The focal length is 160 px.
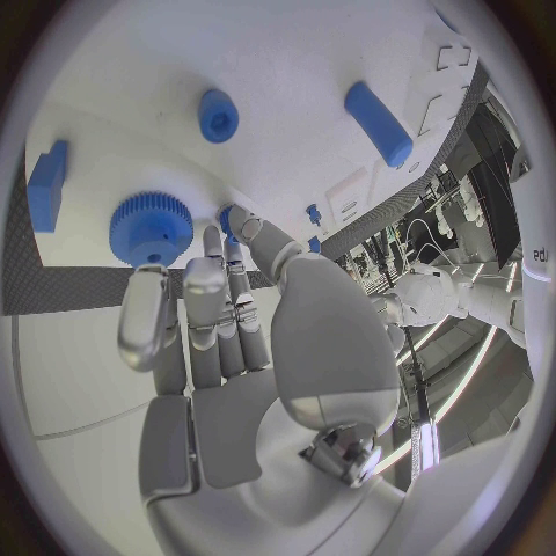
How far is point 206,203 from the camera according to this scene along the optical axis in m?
0.10

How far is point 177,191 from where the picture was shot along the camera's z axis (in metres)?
0.08

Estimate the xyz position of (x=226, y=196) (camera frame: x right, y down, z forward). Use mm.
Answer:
(-35, -49, 109)

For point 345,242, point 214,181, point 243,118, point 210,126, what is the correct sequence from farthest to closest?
point 345,242 > point 214,181 > point 243,118 > point 210,126

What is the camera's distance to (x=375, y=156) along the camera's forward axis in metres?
0.13

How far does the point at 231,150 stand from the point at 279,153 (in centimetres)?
3.5

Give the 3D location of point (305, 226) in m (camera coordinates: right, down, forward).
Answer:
(0.048, -0.061, 0.221)

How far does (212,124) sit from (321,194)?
5.75 inches

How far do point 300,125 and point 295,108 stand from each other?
13 mm

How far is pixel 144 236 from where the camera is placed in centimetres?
7.4

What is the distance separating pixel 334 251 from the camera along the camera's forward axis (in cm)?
50.2

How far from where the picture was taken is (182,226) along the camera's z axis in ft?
0.32

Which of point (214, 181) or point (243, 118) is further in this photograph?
point (214, 181)

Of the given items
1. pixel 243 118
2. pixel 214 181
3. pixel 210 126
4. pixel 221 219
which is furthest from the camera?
pixel 221 219

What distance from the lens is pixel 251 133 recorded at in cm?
7.2

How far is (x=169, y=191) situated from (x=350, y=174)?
170 millimetres

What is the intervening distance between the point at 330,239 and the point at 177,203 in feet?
1.10

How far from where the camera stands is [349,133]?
9.4 cm

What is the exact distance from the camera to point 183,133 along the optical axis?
54mm

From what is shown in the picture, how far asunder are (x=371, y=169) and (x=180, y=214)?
0.20 metres

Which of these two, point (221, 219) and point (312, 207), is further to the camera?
point (312, 207)

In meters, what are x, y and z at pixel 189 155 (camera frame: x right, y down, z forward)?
(-0.044, -0.052, 0.067)

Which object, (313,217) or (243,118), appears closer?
(243,118)
